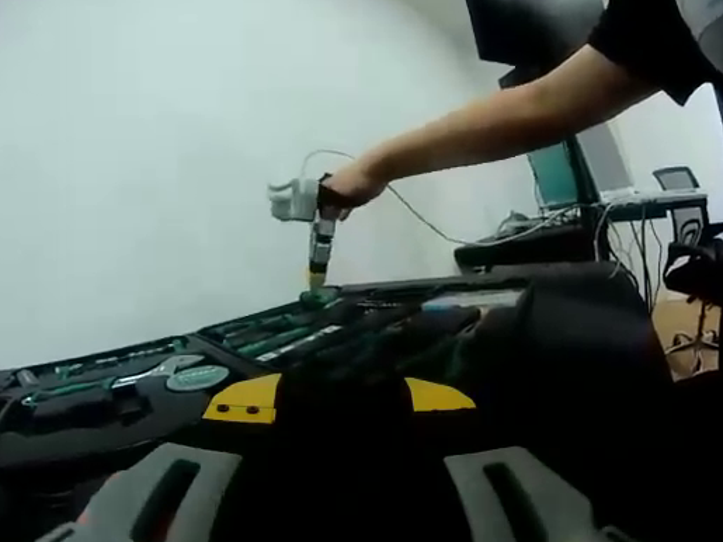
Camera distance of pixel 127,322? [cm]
It's about 44.2 cm away.

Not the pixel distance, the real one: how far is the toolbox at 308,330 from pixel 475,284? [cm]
Around 23.9 cm.

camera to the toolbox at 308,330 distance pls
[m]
Roughly 0.336 m from the viewpoint.

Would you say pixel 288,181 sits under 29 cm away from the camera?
no

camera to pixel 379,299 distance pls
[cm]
Looks like 43.8 cm.

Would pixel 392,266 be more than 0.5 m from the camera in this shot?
yes

